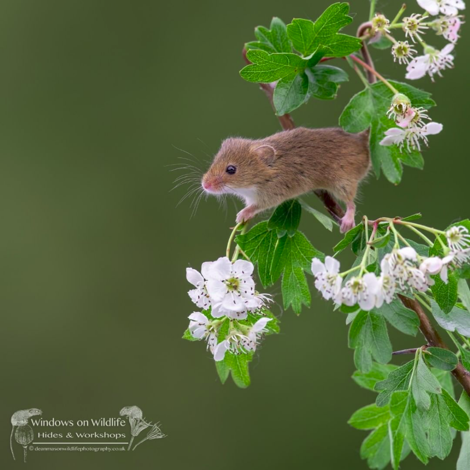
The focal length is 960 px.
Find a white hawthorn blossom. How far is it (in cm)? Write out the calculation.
Position in the image: (225, 288)
Opposite edges: (186, 275), (270, 301)
Size in pixels = sqrt((270 - 186)^2 + (301 - 275)^2) = 88 px
True size ≈ 2.5 cm
Distance from the camera = focal length * true size / size in pixels = 960 * 2.5 / 88 = 27.3 cm
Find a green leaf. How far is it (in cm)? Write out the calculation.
Position in the image: (379, 122)
Opposite edges: (376, 83), (392, 182)
Size in pixels = sqrt((392 - 376)^2 + (182 - 83)^2) = 100 px
True size ≈ 3.1 cm
Distance from the camera = focal length * true size / size in pixels = 960 * 3.1 / 100 = 29.8 cm
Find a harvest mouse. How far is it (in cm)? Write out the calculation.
Position in the image: (290, 168)
Opposite edges: (203, 176), (369, 161)
Size in pixels = sqrt((369 - 203)^2 + (176 - 161)^2) = 167 px
True size ≈ 5.7 cm
Distance from the camera = focal length * true size / size in pixels = 960 * 5.7 / 167 = 32.8 cm
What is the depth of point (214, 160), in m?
0.337
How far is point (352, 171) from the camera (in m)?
0.325
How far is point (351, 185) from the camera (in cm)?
32.5
